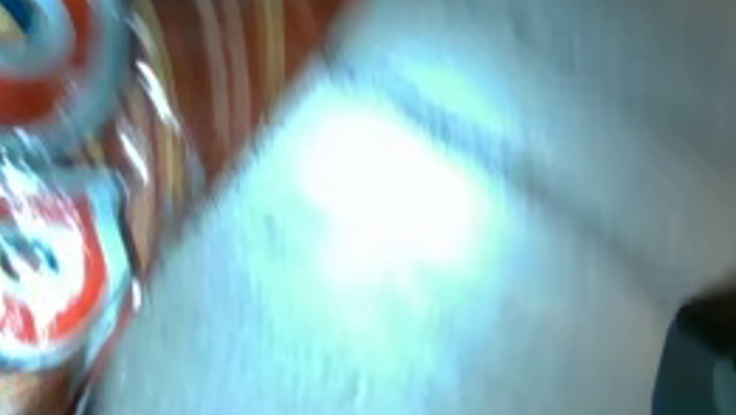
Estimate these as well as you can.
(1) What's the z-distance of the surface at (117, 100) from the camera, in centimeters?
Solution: About 8.2cm
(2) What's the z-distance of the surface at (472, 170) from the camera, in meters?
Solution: About 0.102m
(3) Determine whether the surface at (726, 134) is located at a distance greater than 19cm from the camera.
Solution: No
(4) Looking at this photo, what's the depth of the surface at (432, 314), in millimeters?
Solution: About 115mm
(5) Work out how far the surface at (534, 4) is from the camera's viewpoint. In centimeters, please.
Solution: About 8.9cm
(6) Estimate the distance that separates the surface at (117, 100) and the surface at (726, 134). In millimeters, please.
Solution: About 56mm
